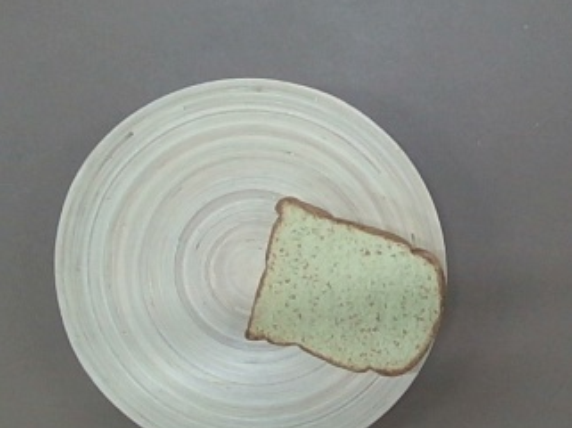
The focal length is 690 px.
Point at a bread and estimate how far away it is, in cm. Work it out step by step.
Location: (350, 295)
Edges: (266, 267), (438, 320)
Apparent size = √((438 − 266)² + (320 − 267)²) = 180 px
Real size ≈ 13.7 cm
Distance = focal length × real size / apparent size = 690 × 13.7 / 180 = 52.5 cm
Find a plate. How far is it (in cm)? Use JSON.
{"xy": [168, 214], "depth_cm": 53.9}
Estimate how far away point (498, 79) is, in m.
0.54
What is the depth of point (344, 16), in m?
0.53
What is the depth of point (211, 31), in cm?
53.1
